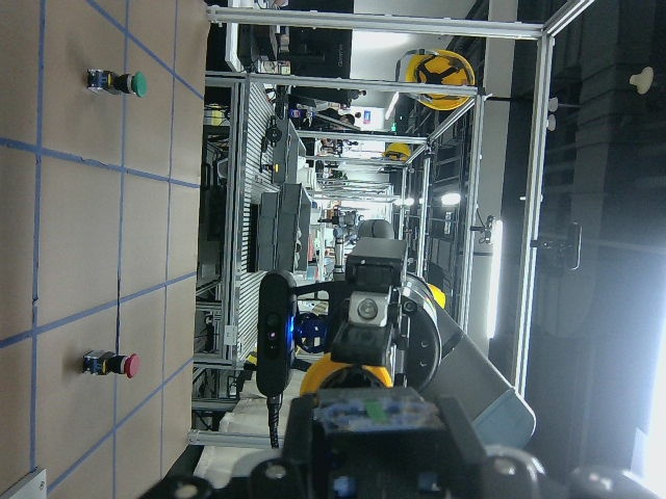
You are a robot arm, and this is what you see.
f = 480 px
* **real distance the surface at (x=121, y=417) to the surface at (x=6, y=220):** 19.8 inches.
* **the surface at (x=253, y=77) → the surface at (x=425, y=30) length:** 33.1 inches.
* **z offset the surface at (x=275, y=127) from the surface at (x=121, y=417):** 62.9 inches.
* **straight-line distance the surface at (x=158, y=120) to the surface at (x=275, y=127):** 61.2 inches.
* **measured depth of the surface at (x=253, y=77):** 78.6 inches.
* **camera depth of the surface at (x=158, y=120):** 40.1 inches.
